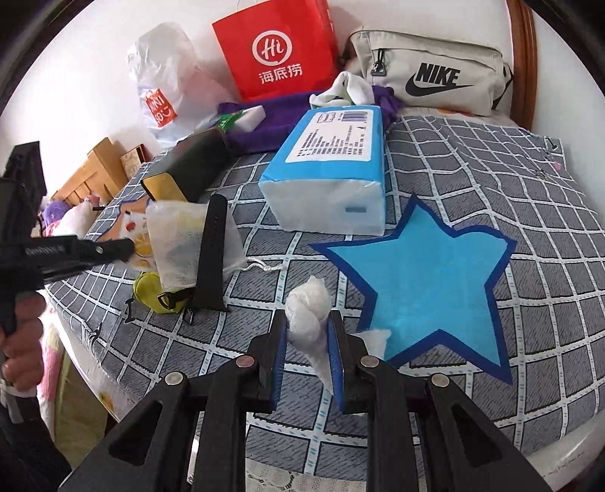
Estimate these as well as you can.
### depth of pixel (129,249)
around 16.0 centimetres

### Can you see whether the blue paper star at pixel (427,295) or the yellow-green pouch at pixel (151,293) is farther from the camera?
the yellow-green pouch

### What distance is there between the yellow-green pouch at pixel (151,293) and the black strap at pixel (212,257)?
around 6.5 centimetres

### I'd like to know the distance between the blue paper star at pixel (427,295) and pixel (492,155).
around 25.2 centimetres

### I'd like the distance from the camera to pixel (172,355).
around 14.8 centimetres

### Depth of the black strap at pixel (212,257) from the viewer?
around 18.2 centimetres

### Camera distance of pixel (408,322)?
around 12.7 centimetres

